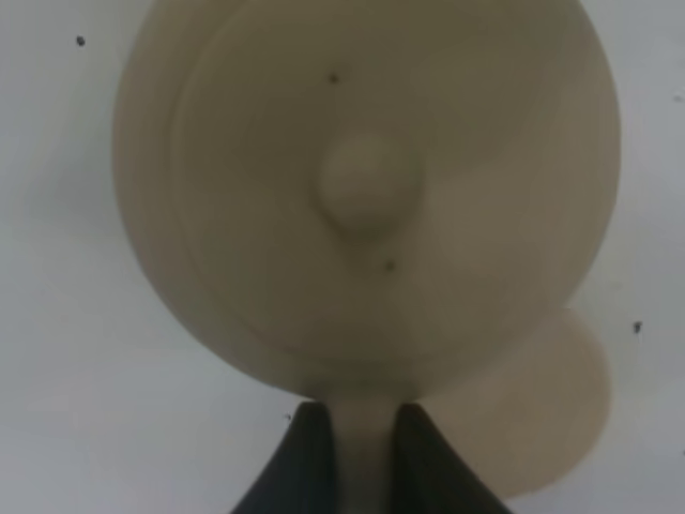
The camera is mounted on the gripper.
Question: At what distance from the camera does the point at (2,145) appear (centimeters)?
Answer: 22.6

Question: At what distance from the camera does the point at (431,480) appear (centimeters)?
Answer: 9.1

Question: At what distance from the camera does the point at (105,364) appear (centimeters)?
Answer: 27.6

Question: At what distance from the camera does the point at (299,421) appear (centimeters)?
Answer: 11.0

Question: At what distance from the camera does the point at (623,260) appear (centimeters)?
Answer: 22.8

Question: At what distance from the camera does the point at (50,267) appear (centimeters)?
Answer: 25.4

